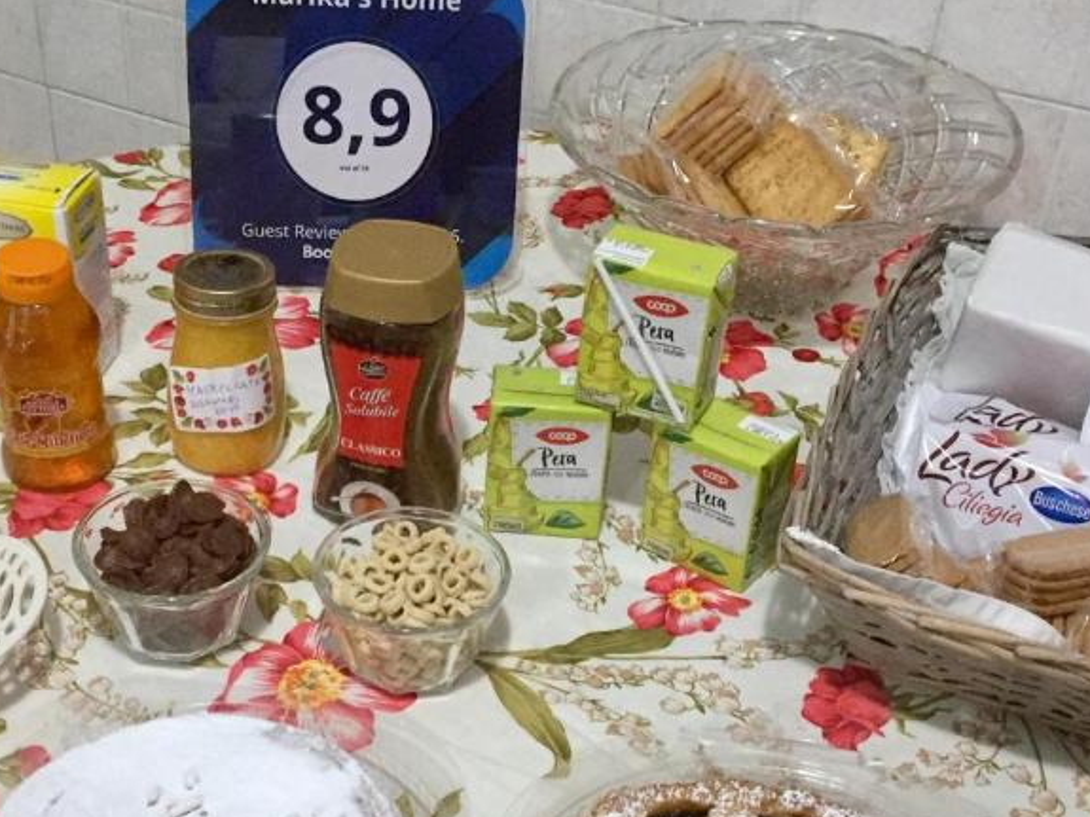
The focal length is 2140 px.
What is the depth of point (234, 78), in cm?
121.2
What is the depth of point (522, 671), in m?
1.04
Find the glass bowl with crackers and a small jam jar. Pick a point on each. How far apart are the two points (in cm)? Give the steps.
Glass bowl with crackers: pixel (785, 146), depth ≈ 121.8 cm
Small jam jar: pixel (224, 364), depth ≈ 111.6 cm
Offset in the image plane ≈ 33.6 cm
Depth offset = 121.8 − 111.6 = 10.2 cm
Straight-line distance = √(offset in the image plane² + depth offset²) = √(33.6² + 10.2²) = 35.1 cm
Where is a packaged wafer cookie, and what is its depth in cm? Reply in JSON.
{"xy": [1083, 499], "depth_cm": 103.2}
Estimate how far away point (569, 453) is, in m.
1.08
